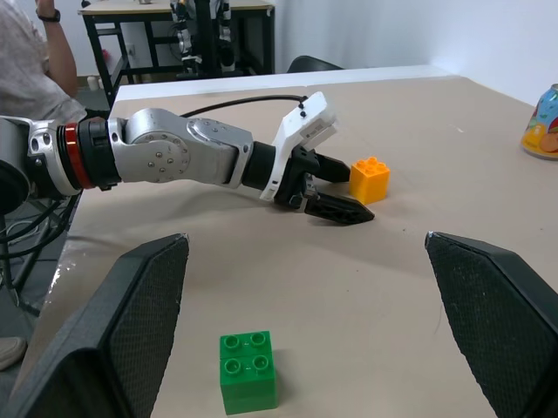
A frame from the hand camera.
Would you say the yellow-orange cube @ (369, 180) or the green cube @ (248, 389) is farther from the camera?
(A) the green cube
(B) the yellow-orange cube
(B) the yellow-orange cube
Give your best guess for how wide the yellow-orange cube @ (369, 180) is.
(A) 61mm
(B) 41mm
(B) 41mm
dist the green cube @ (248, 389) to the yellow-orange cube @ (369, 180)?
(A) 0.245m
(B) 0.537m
(A) 0.245m
